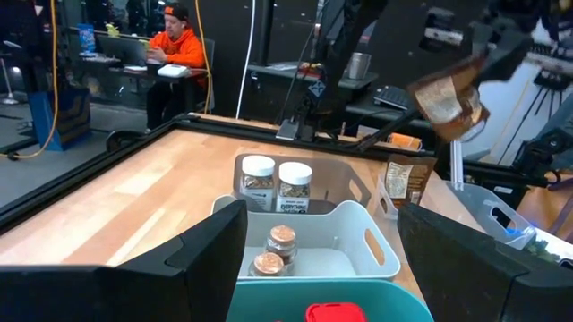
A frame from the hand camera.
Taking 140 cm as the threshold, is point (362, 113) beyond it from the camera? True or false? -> false
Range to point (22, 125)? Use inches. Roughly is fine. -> 110 in
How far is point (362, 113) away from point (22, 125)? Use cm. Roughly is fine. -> 336 cm
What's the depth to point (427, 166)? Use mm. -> 473 mm
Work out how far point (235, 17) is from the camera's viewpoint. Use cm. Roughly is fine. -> 265 cm
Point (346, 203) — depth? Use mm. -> 399 mm
